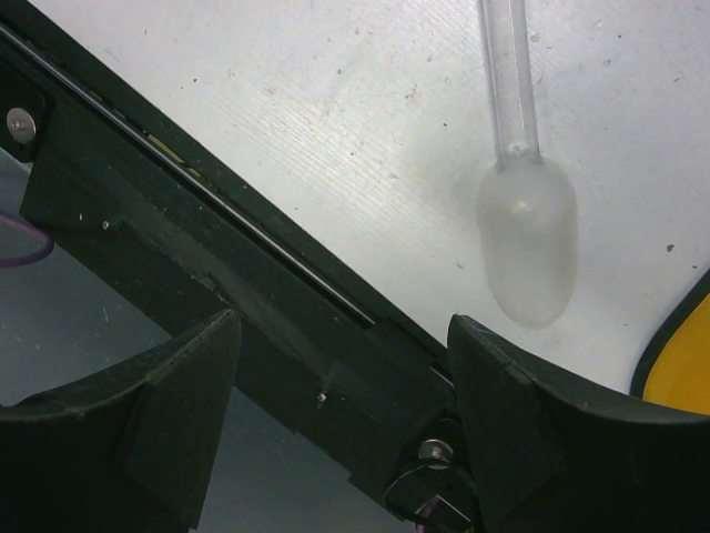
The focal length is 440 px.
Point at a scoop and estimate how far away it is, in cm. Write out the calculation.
Location: (526, 202)
Opposite edges: (526, 23), (526, 327)
Size in pixels = 327 − 23 = 304 px
Physical size ≈ 19.6 cm
Distance from the camera = focal length × physical size / size in pixels = 440 × 19.6 / 304 = 28.4 cm
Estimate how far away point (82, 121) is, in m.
0.360
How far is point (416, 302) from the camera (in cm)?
33.1
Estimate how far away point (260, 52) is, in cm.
30.2
